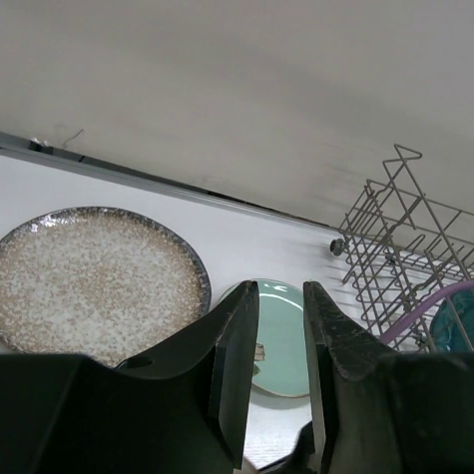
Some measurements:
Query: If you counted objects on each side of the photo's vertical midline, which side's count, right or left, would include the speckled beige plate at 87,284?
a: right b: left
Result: b
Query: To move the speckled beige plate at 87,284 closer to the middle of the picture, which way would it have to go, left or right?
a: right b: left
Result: a
